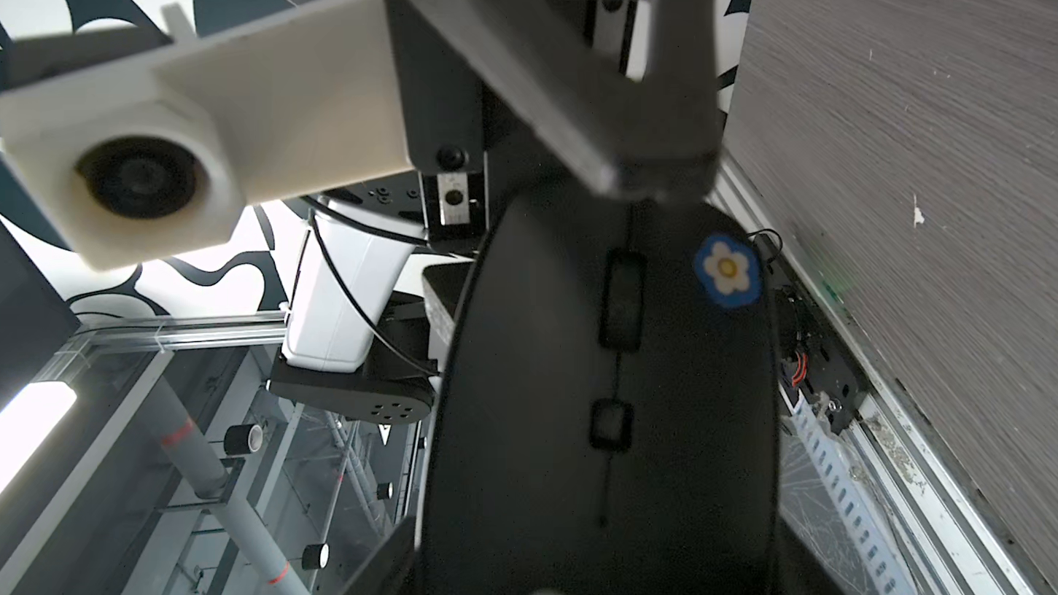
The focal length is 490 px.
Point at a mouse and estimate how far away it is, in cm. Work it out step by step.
Location: (596, 515)
Edge pixels: (429, 433), (777, 436)
Apparent span = sqrt((777 - 429)^2 + (436 - 433)^2) = 348 px
Real span ≈ 5.5 cm
Depth = focal length * real span / apparent span = 490 * 5.5 / 348 = 7.7 cm
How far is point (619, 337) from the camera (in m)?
0.08
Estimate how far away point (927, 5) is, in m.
0.32
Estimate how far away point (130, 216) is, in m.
0.10
